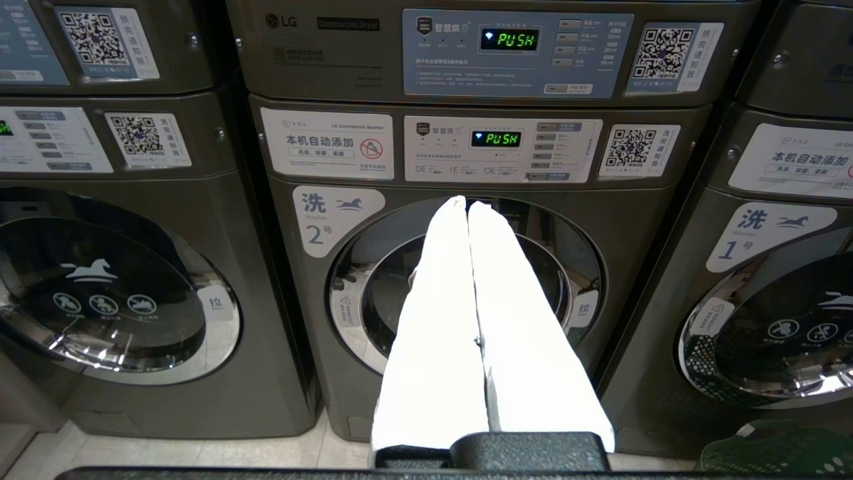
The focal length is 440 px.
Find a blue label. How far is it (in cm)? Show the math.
Position in the image: (478, 54)
Edge pixels: (403, 52), (622, 56)
Span in pixels = √((622 − 403)² + (56 − 52)²) = 219 px
True span ≈ 27.8 cm
Distance = focal length × true span ÷ span in pixels = 440 × 27.8 ÷ 219 = 55.9 cm
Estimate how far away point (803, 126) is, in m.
0.602
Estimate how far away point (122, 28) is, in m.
0.548
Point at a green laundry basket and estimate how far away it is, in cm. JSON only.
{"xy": [774, 447], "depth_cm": 100.2}
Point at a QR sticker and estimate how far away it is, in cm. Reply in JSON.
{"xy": [146, 132], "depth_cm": 63.7}
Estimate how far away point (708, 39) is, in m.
0.552
